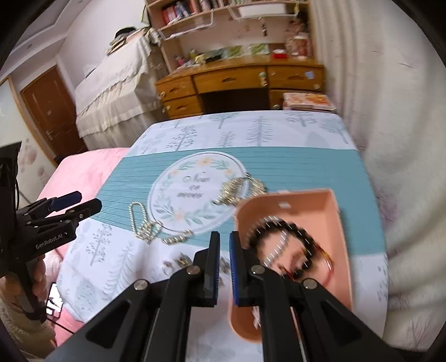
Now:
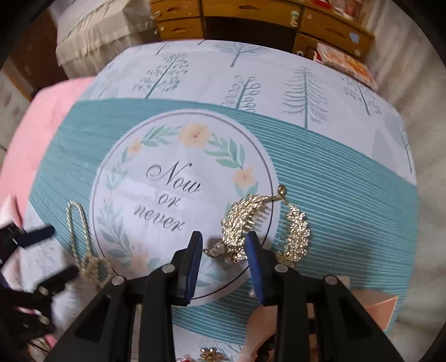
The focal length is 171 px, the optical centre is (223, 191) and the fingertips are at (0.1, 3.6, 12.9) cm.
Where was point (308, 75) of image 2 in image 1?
[261, 120]
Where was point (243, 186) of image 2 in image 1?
[228, 175]
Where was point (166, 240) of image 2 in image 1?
[194, 202]
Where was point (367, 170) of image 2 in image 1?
[302, 153]
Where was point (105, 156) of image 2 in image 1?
[156, 178]
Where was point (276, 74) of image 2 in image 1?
[243, 126]
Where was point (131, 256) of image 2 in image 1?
[175, 215]
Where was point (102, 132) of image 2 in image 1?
[150, 169]
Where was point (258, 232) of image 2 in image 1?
[238, 190]
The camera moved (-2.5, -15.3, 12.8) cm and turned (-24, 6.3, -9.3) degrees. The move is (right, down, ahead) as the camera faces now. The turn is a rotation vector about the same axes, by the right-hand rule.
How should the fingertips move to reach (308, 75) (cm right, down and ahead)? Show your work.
In image 1: (261, 120)
Lens distortion: too large to triangulate
Estimated depth ≈ 19.2 cm
Right of the camera ≈ 13.1 cm
Down from the camera ≈ -18.0 cm
From the fingertips = (right, down, depth) − fingertips = (13.1, -18.0, 19.2) − (0.1, 3.6, 12.9) = (13.0, -21.6, 6.3) cm
If I closed now, would that point be between the fingertips? no
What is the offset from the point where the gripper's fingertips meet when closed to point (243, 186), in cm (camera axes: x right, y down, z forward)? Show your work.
In image 1: (228, 175)
Lens distortion: small
Without the rotation = (228, 175) rotated by (24, -6.3, 9.3) degrees = (218, 95)
Shift in y = 95 − 186 = -91 px
Pixels from centre = 95 − 191 = -96 px
Depth = (focal length × move down − pixels from centre × move ahead) / shift = (171 × (-15.3) − (-96) × 12.8) / (-91) = (-2616.3 − (-1228.8)) / (-91) = -1387.5 / (-91) = 15.2 cm
Right of the camera = (x − centre x) × depth / focal length = (243 − 223) × 15.2 / 171 = 1.8 cm
Down from the camera = (y − centre y) × depth / focal length = (186 − 191) × 15.2 / 171 = -0.4 cm
From the fingertips = (right, down, depth) − fingertips = (1.8, -0.4, 15.2) − (0.1, 3.6, 12.9) = (1.7, -4.0, 2.3) cm
If I closed now, would that point be between the fingertips? no
